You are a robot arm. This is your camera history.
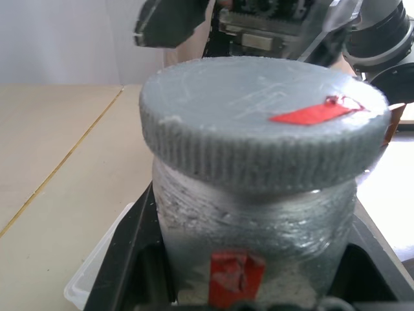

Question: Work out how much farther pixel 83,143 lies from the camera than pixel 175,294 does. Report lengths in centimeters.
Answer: about 34.2 cm

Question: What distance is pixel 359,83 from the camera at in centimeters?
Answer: about 6.6 cm

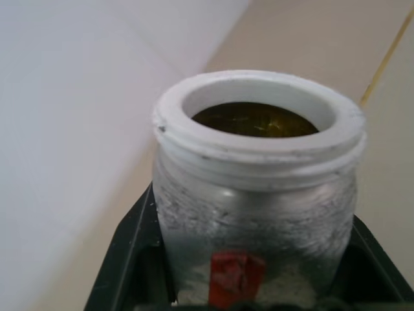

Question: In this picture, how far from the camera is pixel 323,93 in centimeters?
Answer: about 6.2 cm

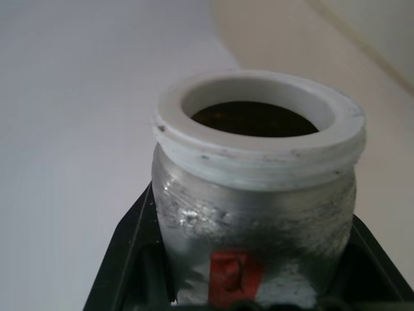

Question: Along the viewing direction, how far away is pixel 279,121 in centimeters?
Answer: about 6.9 cm

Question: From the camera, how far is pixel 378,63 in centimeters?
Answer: about 19.7 cm

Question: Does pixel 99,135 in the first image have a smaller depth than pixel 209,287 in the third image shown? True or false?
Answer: false

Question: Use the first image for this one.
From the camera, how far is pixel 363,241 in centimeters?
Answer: about 6.3 cm

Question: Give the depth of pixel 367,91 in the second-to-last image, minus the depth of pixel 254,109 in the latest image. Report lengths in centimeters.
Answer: 16.7 cm

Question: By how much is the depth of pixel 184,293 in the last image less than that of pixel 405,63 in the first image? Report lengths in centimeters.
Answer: 18.7 cm

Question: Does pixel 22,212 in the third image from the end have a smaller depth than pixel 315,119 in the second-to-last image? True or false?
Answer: false

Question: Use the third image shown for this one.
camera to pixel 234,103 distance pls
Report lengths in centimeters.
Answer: about 6.9 cm

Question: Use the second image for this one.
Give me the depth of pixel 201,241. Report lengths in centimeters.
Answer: about 5.6 cm

